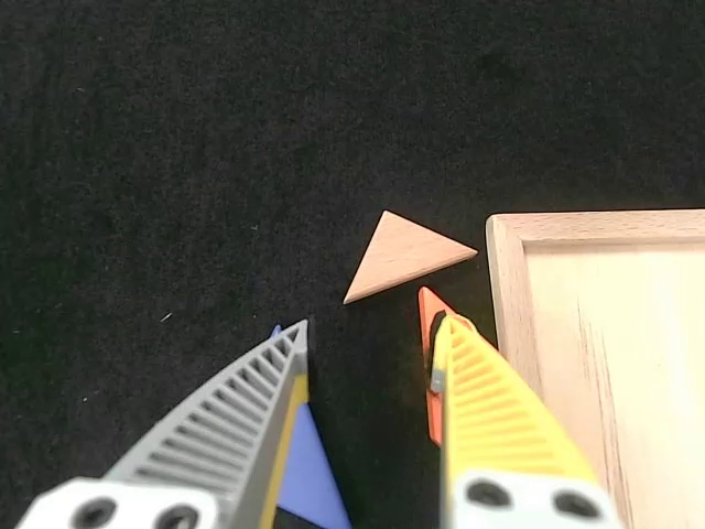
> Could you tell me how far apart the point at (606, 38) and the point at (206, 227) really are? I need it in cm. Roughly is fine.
17
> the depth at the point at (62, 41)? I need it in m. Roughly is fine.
0.19
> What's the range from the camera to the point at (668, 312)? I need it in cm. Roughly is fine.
17
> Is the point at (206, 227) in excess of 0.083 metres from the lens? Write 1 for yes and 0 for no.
1
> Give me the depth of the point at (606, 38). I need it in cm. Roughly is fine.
20
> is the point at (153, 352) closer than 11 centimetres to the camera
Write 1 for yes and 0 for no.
0
